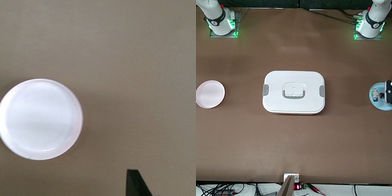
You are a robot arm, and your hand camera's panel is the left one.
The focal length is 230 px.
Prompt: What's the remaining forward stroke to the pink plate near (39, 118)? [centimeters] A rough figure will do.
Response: Approximately 36 centimeters.

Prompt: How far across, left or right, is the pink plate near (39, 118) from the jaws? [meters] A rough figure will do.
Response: I'd say 0.07 meters left.

